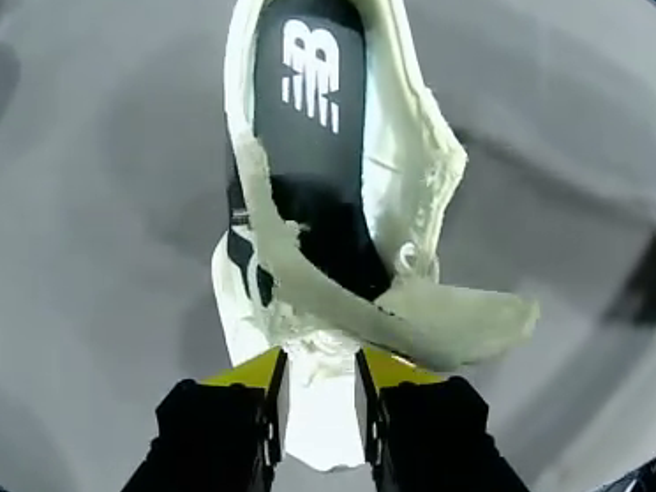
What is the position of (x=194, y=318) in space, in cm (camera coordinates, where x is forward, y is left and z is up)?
(22.3, 8.4, -4.7)

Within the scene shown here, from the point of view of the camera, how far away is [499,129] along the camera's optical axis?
9.13 inches

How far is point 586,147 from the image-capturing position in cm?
24.3

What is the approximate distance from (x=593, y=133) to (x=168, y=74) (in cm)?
32.5

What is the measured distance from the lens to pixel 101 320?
0.708ft

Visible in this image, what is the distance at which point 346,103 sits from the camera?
0.178 metres

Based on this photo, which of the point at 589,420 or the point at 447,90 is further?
the point at 589,420

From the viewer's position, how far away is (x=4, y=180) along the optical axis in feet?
0.636

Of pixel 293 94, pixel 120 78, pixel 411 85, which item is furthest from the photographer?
pixel 120 78

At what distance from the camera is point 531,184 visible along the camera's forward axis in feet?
0.787

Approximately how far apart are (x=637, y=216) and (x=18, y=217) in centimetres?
51.1

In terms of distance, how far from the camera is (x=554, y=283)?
0.252 metres

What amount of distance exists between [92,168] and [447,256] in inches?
9.41

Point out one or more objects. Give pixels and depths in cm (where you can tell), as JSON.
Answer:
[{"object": "tongue", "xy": [420, 316]}, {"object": "black insole", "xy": [311, 108], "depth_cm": 17.7}]

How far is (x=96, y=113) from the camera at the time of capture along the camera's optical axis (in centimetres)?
19.9

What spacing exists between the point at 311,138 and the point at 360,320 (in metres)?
0.104

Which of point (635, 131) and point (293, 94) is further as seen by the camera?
point (635, 131)

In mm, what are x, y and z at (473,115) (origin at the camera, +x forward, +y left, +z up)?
(228, -99, 87)
